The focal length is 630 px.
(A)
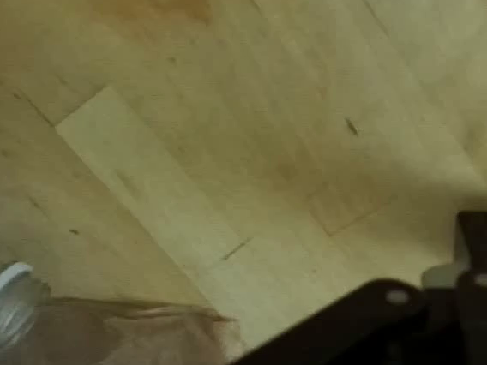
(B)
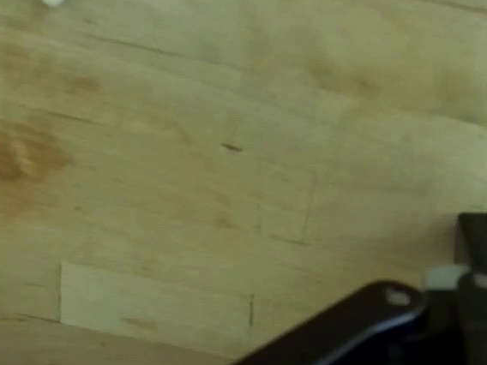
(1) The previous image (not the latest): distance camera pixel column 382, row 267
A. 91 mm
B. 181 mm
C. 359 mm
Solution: B
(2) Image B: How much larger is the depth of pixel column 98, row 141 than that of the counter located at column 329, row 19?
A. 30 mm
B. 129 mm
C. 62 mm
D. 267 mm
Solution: A
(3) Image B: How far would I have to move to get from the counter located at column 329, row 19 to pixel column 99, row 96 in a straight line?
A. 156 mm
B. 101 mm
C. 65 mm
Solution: C
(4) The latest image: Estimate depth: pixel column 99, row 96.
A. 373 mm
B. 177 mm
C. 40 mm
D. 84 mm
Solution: B
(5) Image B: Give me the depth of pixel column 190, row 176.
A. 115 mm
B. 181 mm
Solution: B
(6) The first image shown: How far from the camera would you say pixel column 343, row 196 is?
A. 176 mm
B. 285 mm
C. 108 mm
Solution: A
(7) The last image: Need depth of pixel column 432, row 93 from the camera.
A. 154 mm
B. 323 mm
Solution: A
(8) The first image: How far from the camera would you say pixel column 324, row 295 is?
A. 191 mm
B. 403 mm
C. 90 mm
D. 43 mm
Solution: A
